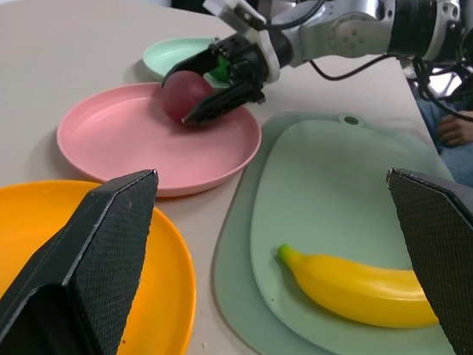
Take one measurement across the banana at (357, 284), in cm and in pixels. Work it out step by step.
Physical size ≈ 3.3 cm
Endpoints: (351, 318), (362, 264)
Size in pixels = √((362 − 351)² + (318 − 264)²) = 55 px
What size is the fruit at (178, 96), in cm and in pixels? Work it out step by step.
Physical size ≈ 5.5 cm
Endpoints: (164, 111), (200, 75)
Size in pixels = √((200 − 164)² + (111 − 75)²) = 51 px
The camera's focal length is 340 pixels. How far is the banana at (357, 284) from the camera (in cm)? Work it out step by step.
Distance = focal length × physical size / size in pixels = 340 × 3.3 / 55 = 20.4 cm
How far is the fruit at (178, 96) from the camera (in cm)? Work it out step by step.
Distance = focal length × physical size / size in pixels = 340 × 5.5 / 51 = 36.7 cm
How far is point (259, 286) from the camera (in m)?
0.22
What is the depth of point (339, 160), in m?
0.35
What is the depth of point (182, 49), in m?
0.56
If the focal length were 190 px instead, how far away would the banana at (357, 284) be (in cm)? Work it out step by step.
Distance = focal length × physical size / size in pixels = 190 × 3.3 / 55 = 11.4 cm
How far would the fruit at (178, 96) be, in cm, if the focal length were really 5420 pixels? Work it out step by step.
Distance = focal length × physical size / size in pixels = 5420 × 5.5 / 51 = 584.5 cm
